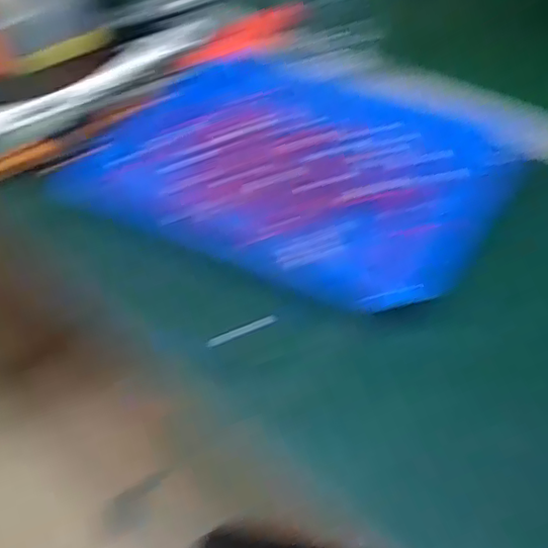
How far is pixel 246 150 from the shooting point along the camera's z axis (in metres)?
0.550

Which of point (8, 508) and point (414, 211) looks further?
point (8, 508)

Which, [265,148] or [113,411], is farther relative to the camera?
[113,411]

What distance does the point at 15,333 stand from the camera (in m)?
1.121

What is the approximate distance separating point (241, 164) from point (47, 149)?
192mm

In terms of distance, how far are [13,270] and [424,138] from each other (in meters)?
0.884

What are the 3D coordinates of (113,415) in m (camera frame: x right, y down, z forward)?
(-0.322, 0.283, 1.164)

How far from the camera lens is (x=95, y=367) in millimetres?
1174

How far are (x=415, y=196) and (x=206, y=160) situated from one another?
0.648 ft

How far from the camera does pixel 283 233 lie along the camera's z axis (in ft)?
1.540

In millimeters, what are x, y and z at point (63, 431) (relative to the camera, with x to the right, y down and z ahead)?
(-412, 307, 1132)

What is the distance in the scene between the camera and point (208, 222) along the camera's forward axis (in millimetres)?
482

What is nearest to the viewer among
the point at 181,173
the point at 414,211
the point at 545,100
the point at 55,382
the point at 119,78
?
the point at 414,211

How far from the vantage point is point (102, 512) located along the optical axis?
1.092 meters

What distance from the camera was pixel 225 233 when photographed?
475mm

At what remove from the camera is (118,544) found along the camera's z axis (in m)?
1.079

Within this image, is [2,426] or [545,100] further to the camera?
[2,426]

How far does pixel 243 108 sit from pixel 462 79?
0.530 m

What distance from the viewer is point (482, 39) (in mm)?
904

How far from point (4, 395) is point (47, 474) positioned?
0.572ft

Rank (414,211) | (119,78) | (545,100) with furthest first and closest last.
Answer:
(545,100) > (119,78) > (414,211)

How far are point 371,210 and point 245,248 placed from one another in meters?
0.108

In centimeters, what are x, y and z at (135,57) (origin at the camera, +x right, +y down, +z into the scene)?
(-15.3, -24.0, 64.0)
